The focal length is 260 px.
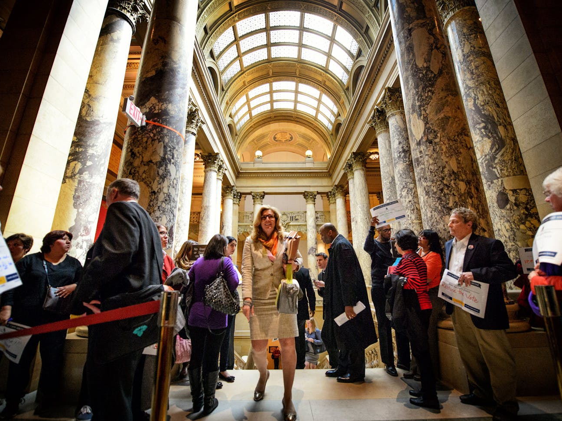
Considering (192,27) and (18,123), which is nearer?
(18,123)

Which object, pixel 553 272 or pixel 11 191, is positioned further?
pixel 11 191

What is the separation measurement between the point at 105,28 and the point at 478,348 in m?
7.09

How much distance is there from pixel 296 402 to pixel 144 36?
29.1 feet

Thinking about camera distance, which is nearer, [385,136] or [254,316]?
[254,316]

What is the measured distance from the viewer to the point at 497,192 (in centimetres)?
416

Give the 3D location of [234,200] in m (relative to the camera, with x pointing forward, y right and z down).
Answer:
(18.45, -3.32, -0.74)

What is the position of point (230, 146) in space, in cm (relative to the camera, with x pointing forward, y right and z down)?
(1574, -304, -385)

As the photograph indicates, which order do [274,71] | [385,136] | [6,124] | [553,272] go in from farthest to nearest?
[274,71] > [385,136] > [6,124] > [553,272]

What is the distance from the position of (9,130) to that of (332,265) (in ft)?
12.8

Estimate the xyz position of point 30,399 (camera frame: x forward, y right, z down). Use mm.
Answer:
(2407, -2315, 1746)

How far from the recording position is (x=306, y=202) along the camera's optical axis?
1887 centimetres

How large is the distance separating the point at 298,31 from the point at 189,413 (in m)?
17.1

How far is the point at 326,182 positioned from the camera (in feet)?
64.1

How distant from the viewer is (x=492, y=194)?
4234 millimetres

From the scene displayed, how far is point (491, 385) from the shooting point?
2080 mm

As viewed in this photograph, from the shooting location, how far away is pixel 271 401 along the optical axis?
2387 mm

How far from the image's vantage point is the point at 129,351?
1.51 m

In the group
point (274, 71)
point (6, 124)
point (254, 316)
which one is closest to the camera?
point (254, 316)

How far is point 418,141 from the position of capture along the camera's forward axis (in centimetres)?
369

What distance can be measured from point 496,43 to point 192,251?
19.0 feet

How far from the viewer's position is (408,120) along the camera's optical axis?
4.06 meters

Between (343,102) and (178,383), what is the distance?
1608 centimetres
